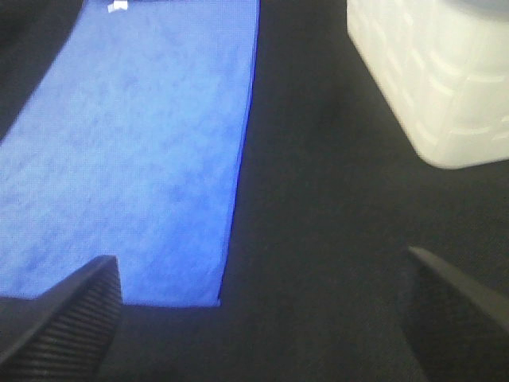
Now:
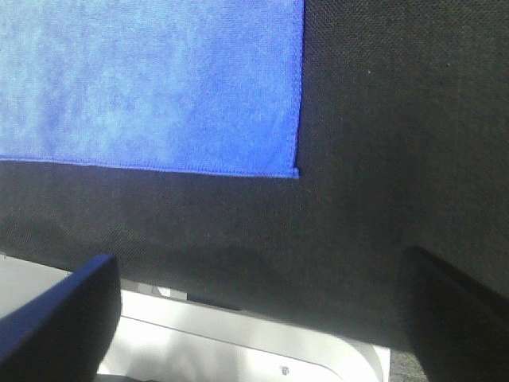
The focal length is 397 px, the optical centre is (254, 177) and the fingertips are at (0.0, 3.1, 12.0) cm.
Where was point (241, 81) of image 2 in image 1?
[189, 246]
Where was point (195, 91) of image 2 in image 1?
[156, 251]
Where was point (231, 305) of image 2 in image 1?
out of view
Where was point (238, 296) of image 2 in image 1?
out of view
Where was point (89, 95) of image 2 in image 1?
[71, 251]
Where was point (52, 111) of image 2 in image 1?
[33, 260]
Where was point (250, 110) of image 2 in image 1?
[192, 264]
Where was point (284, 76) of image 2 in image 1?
[217, 246]
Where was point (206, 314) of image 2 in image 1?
out of view
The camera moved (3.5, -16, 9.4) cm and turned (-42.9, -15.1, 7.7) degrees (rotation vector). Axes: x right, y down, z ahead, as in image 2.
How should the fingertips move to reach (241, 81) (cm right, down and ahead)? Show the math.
Match in image 1: (189, 246)
Lens distortion: small
With the camera's turn undone = (189, 246) rotated by (42.9, 15.1, -7.7) degrees = (286, -79)
Parallax in y = -79 - 81 = -160 px
Pixels from centre = -79 - 177 = -256 px
Depth = (focal length · move down - pixels from centre · move ahead) / parallax = (397 · (-16) - (-256) · 9.4) / (-160) = (-6352 - (-2406.4)) / (-160) = -3945.6 / (-160) = 24.7 cm
Right of the camera = (x - centre x) · depth / focal length = (241 - 254) · 24.7 / 397 = -0.8 cm
Down from the camera = (y - centre y) · depth / focal length = (81 - 177) · 24.7 / 397 = -6.0 cm
From the fingertips = (right, down, depth) - fingertips = (-0.8, -6.0, 24.7) - (0.0, 3.1, 12.0) = (-0.8, -9.1, 12.7) cm
Between the fingers? no
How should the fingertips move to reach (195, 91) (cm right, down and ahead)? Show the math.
Match in image 1: (156, 251)
Lens distortion: small
With the camera's turn undone = (156, 251) rotated by (42.9, 15.1, -7.7) degrees = (250, -65)
Parallax in y = -65 - 91 = -156 px
Pixels from centre = -65 - 177 = -242 px
Depth = (focal length · move down - pixels from centre · move ahead) / parallax = (397 · (-16) - (-242) · 9.4) / (-156) = (-6352 - (-2274.8)) / (-156) = -4077.2 / (-156) = 26.1 cm
Right of the camera = (x - centre x) · depth / focal length = (195 - 254) · 26.1 / 397 = -3.9 cm
Down from the camera = (y - centre y) · depth / focal length = (91 - 177) · 26.1 / 397 = -5.7 cm
From the fingertips = (right, down, depth) - fingertips = (-3.9, -5.7, 26.1) - (0.0, 3.1, 12.0) = (-3.9, -8.8, 14.1) cm
Between the fingers? no
